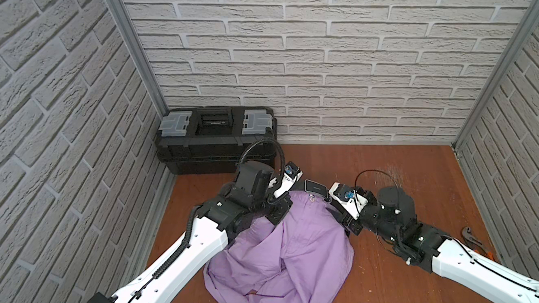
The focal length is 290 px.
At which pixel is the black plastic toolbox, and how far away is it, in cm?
(189, 141), 99.8 cm
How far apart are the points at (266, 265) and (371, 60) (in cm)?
73.5
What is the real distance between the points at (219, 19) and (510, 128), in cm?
98.3
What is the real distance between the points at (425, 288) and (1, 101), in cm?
106.3
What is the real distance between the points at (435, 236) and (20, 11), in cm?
90.5
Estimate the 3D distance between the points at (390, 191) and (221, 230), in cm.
33.8
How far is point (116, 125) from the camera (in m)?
0.862
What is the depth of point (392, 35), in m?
0.922
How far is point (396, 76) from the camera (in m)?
1.036
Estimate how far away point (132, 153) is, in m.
0.949
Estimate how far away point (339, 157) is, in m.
1.206
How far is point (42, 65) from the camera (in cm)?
60.9
